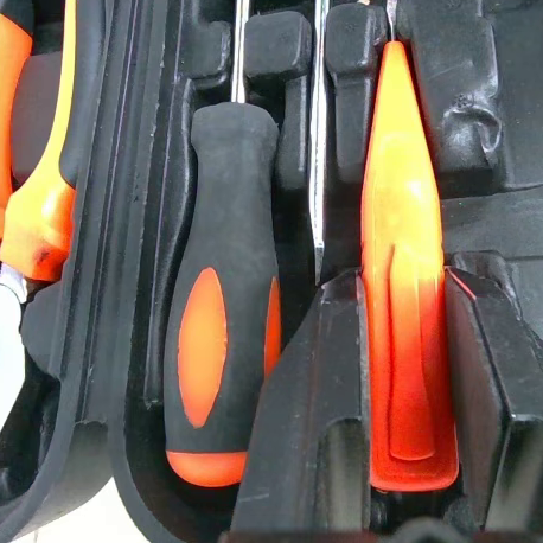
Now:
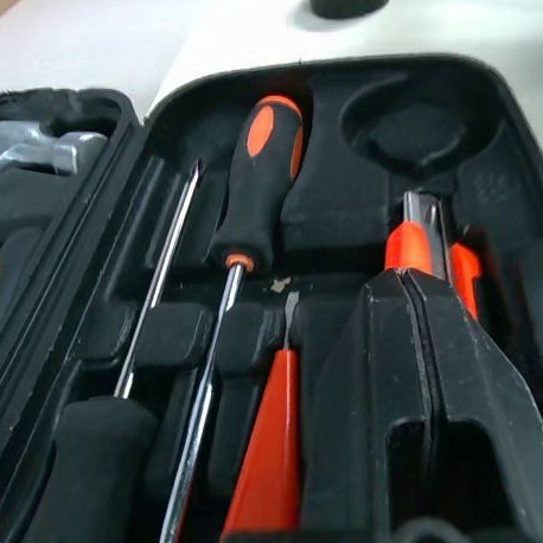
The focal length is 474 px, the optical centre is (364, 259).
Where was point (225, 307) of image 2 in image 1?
[321, 16]
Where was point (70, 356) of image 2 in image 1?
[178, 75]
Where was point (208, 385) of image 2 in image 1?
[321, 85]
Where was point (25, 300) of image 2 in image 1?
[117, 26]
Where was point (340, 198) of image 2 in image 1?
out of view
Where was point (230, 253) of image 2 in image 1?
out of view
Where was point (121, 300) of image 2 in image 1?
[209, 22]
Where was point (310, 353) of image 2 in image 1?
[422, 42]
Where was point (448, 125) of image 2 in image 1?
out of view
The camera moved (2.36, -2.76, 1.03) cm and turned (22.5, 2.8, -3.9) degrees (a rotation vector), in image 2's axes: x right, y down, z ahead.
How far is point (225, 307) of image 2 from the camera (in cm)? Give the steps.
Match in image 1: (321, 16)
Lens distortion: small
With the camera's turn undone = (321, 16) rotated by (-22.5, -2.8, 3.9) degrees = (312, 217)
Shift in y = 217 − 307 = -90 px
Pixels from centre = 217 − 259 = -42 px
Depth = (focal length × move down − pixels from centre × move ahead) / shift = (474 × (-2.76) − (-42) × 1.03) / (-90) = (-1308.24 − (-43.26)) / (-90) = -1264.98 / (-90) = 14.1 cm
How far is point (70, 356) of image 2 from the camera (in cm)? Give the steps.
Match in image 1: (178, 75)
Lens distortion: small
With the camera's turn undone = (178, 75) rotated by (-22.5, -2.8, 3.9) degrees = (172, 256)
Shift in x = 172 − 70 = 102 px
Pixels from centre = 172 − 364 = -192 px
Depth = (focal length × move right − pixels from centre × move ahead) / shift = (474 × 2.36 − (-192) × 1.03) / 102 = (1118.64 − (-197.76)) / 102 = 1316.4 / 102 = 12.9 cm
